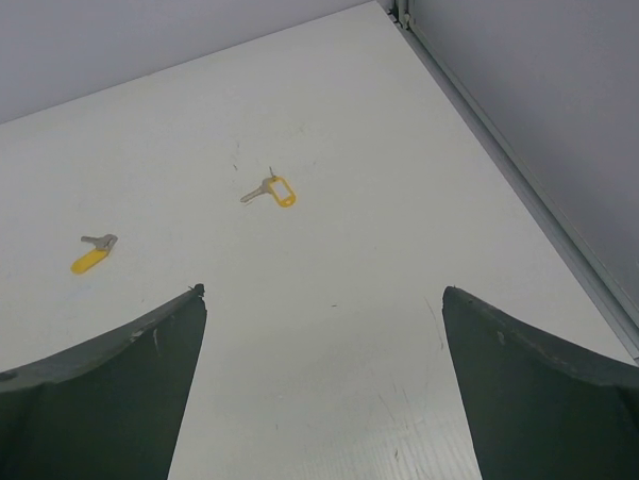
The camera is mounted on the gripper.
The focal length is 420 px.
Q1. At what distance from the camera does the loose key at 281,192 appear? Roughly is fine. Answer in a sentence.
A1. Seen from the camera, the loose key at 281,192 lies at a depth of 50cm.

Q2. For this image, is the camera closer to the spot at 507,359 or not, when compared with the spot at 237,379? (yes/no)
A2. Yes

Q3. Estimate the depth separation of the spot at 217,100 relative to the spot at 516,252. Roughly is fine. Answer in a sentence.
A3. The spot at 217,100 sits deeper in the scene than the spot at 516,252, by 23cm.

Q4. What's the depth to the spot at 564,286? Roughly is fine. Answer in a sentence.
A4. The estimated depth of the spot at 564,286 from the camera is 37cm.

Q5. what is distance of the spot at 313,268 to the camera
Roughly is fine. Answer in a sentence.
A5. The distance between the lens and the spot at 313,268 is 43cm.

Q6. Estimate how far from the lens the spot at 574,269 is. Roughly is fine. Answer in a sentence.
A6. The camera's distance to the spot at 574,269 comes out to 40cm.

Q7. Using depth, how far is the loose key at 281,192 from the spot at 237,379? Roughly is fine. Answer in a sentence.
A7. The Euclidean distance from the loose key at 281,192 to the spot at 237,379 measures 22cm.

